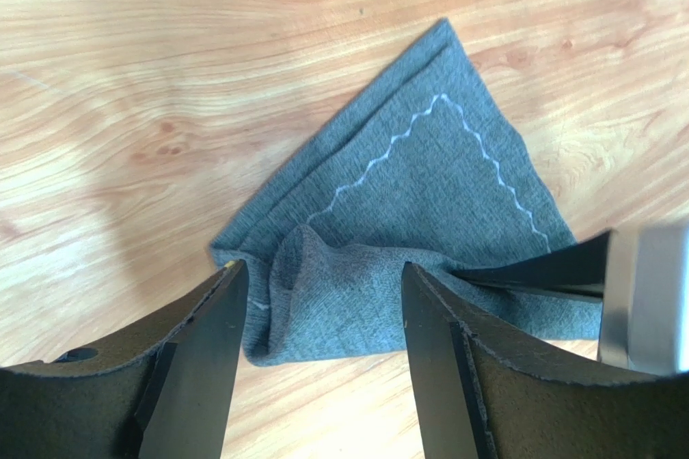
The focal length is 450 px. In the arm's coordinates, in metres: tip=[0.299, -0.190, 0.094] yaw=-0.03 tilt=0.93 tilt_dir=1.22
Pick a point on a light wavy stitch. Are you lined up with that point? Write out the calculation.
Light wavy stitch: at (440, 98)
Going straight down, the gripper lands at: (261, 252)
Offset right in the image ≈ 0.107 m
Offset up in the image ≈ 0.089 m
Image right, in the arm's axes = (cos(yaw), sin(yaw)) = (cos(-0.03), sin(-0.03)) = (1.000, -0.030)
Image up, in the arm's axes = (-sin(yaw), cos(yaw)) = (0.030, 1.000)
Move = offset right × image right + offset up × image up = 0.107 × (1.000, -0.030) + 0.089 × (0.030, 1.000) = (0.110, 0.086) m
New position = tip + move = (0.299, -0.190) + (0.110, 0.086) = (0.409, -0.104) m
Distance to move = √(0.110² + 0.086²) = 0.140 m
Lined up (within 0.02 m)? 0.140 ≥ 0.02, so no
